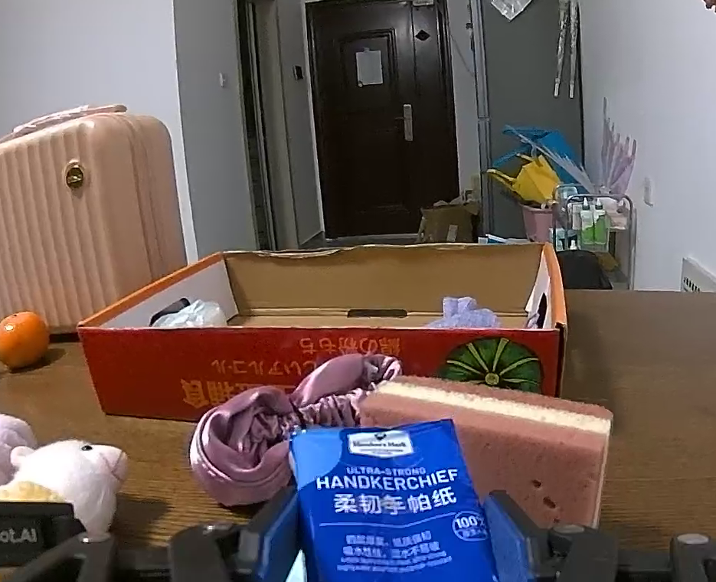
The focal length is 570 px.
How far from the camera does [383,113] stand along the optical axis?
4.710 m

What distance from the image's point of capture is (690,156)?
1.286m

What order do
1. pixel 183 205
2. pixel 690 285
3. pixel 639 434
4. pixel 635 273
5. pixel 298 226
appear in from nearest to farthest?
pixel 639 434 → pixel 690 285 → pixel 635 273 → pixel 183 205 → pixel 298 226

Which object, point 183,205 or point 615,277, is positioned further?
point 183,205

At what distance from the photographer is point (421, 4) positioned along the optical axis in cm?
436.8

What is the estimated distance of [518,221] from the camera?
294.5 centimetres

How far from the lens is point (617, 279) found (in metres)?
1.932

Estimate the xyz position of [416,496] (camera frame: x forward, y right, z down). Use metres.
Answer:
(0.137, 0.015, 0.052)

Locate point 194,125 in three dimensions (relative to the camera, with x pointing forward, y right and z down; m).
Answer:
(2.874, -0.868, -0.897)

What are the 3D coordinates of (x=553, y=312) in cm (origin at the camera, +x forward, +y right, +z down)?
(31.5, 11.2, 1.1)

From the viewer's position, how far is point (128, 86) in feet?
8.872

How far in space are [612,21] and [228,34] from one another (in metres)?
2.284

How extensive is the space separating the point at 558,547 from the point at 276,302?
20.06 inches

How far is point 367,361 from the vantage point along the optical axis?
303 millimetres

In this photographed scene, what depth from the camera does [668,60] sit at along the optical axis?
4.471ft

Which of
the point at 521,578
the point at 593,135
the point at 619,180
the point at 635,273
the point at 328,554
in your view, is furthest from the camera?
the point at 593,135

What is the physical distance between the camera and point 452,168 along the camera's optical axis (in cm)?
473.8

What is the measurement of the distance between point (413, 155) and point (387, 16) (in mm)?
1253

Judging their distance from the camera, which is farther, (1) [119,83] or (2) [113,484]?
(1) [119,83]

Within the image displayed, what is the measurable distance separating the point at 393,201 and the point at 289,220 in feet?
3.690

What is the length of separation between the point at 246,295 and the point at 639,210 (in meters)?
1.660

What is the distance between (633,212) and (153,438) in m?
1.911

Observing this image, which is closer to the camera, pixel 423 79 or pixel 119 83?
pixel 119 83
